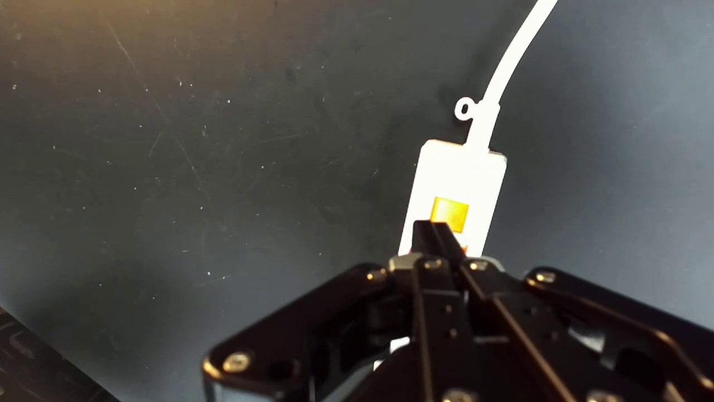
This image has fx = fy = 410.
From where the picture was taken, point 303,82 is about 297 millimetres away.
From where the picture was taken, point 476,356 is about 80 millimetres away.
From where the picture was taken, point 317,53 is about 289 millimetres away.
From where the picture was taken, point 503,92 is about 259 millimetres away.
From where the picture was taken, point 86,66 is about 353 millimetres away.
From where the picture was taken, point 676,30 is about 225 millimetres away.
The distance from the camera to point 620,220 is 257 millimetres.
